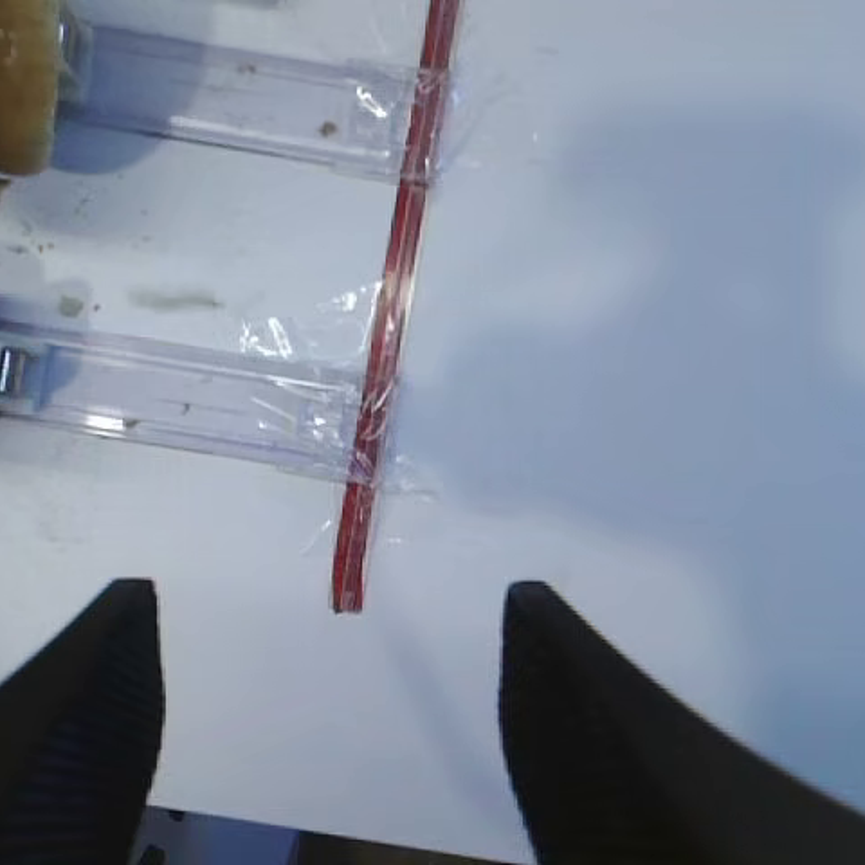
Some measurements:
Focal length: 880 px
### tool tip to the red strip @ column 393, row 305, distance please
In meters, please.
0.203m

